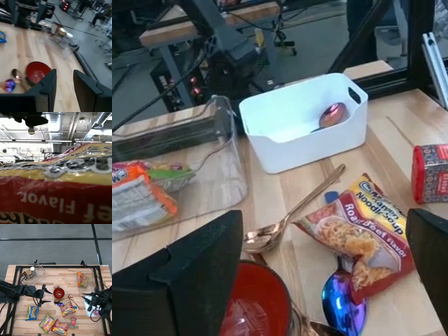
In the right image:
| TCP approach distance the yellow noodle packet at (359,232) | 173 millimeters |
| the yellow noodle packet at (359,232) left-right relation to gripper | right |
